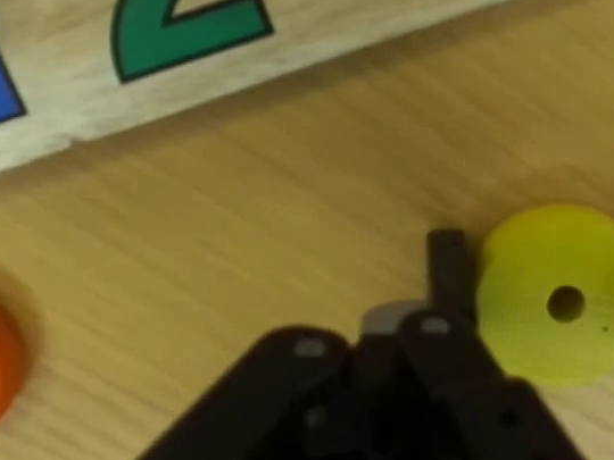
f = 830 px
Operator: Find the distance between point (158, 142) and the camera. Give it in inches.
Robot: Close to 6.5 in.
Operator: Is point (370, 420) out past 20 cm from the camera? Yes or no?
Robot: no
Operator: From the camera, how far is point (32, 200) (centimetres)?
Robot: Roughly 17.0 cm.
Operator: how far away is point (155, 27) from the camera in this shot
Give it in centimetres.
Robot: It's 14.5 cm away.
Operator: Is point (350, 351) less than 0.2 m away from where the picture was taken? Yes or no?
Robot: yes
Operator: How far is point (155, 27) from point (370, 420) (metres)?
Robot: Just about 0.075 m.
